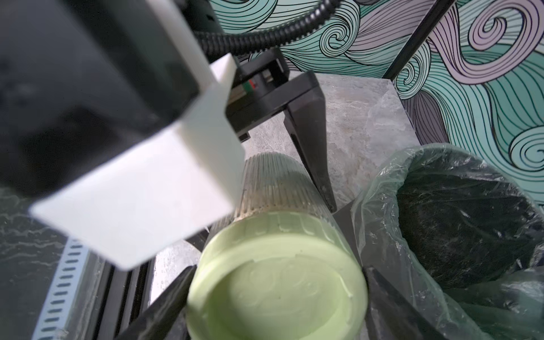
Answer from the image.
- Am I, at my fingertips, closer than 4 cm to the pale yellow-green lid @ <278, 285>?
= yes
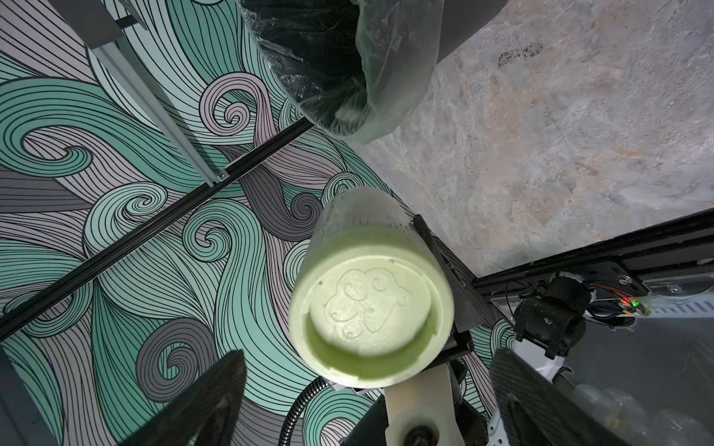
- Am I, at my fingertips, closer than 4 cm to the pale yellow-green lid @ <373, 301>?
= yes
